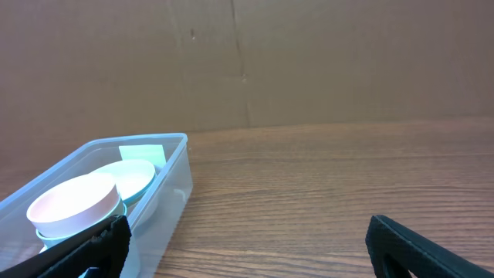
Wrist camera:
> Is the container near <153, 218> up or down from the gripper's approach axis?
down
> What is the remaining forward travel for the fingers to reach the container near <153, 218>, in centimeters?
15.0 centimeters
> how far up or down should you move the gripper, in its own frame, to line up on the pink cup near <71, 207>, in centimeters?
down: 8.0 centimeters
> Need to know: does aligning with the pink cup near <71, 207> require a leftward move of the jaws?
yes
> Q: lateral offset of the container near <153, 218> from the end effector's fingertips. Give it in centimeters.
left: 10.7 centimeters
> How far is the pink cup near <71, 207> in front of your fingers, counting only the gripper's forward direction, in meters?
0.106 meters
